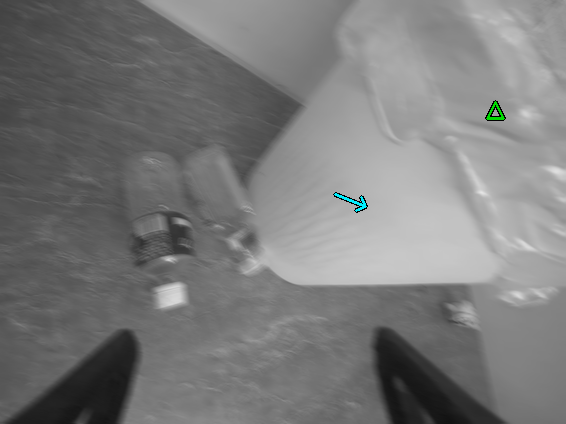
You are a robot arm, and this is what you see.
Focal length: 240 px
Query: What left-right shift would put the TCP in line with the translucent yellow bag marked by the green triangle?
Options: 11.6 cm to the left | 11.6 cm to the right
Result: 11.6 cm to the right
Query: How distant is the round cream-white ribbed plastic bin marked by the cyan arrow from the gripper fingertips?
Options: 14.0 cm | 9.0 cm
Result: 14.0 cm
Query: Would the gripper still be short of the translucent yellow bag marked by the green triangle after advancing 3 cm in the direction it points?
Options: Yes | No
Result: Yes
